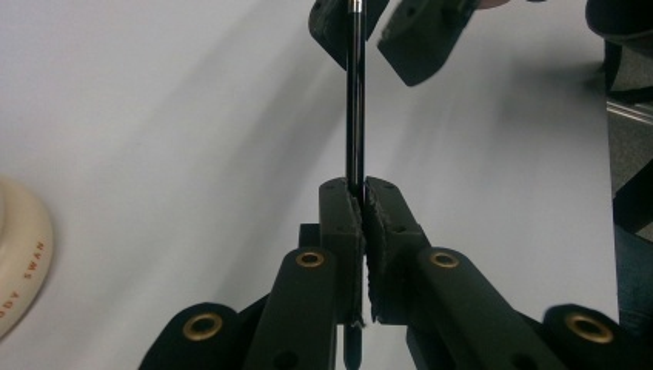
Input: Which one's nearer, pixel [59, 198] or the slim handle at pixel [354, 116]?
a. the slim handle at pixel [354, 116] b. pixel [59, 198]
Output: a.
